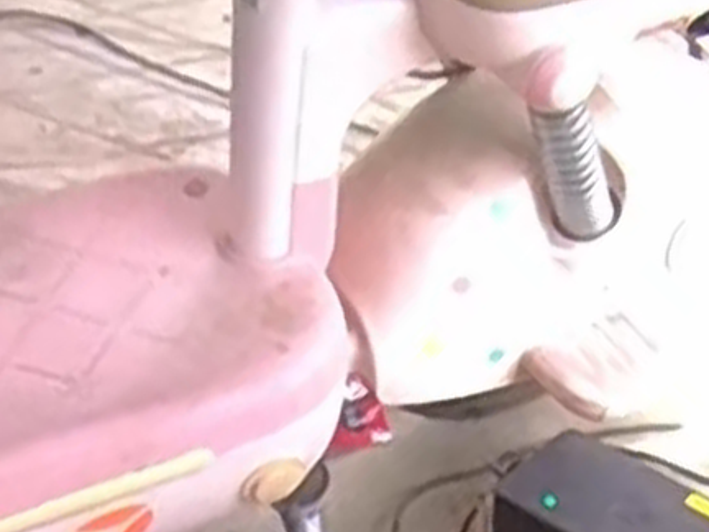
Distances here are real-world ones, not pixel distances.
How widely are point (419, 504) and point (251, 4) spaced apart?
533 millimetres

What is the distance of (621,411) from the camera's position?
3.277 feet

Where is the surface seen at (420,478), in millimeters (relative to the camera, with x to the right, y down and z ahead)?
(62, 198, 1175)

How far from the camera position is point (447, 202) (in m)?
0.975

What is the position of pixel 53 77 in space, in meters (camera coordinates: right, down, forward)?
(-0.402, -0.251, 1.698)

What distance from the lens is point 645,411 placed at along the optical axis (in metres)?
1.001

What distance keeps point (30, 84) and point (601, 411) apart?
0.990 metres

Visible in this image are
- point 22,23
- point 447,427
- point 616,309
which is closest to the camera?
point 616,309

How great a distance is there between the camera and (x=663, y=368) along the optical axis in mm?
1030

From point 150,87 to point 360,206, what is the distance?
81.0 centimetres

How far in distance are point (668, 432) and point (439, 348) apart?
0.629 ft

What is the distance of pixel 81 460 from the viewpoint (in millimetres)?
809

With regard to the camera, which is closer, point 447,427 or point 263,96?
point 263,96

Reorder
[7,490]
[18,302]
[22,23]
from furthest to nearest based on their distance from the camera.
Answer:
[22,23] > [18,302] > [7,490]

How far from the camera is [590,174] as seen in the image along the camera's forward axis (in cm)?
95.0

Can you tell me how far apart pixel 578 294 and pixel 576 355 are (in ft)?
0.168

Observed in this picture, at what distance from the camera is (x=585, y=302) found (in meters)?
1.029

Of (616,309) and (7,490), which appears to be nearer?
(7,490)

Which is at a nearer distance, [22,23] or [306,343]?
[306,343]

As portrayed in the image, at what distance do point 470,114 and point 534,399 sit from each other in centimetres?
36.7

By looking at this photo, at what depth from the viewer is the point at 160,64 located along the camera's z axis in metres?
1.832

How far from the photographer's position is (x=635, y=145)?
1.014m

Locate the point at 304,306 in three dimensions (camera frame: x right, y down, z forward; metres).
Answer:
(-0.036, 0.029, 0.908)
